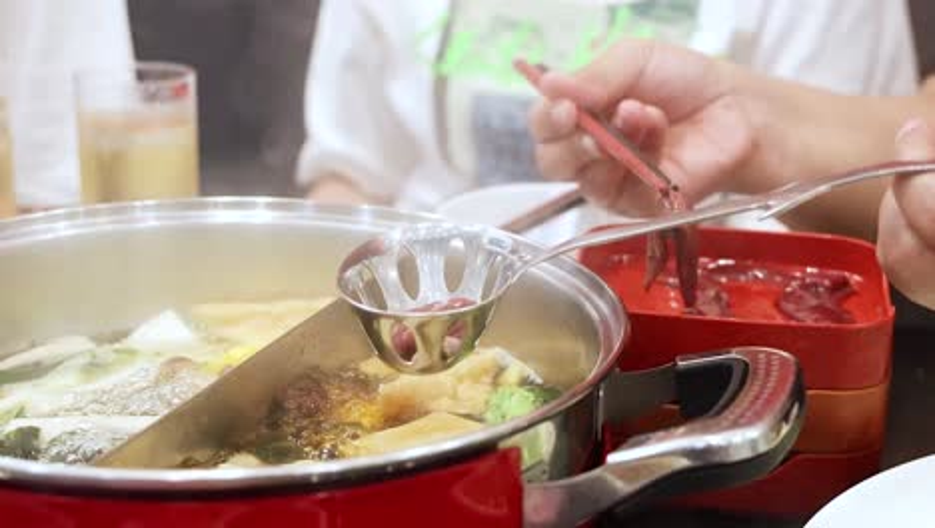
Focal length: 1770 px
The real width of the drinking glass at x=138, y=133 is roughly 7.4 cm.
From the viewpoint of this photo, the drinking glass at x=138, y=133 is 110.2 cm away.
The estimated depth of the green vegetable at x=516, y=403 from the camera is 74.2 cm.
The 3D distance between the green vegetable at x=516, y=403 and the red lacquer tray at x=804, y=341 comes to 12.2 cm.
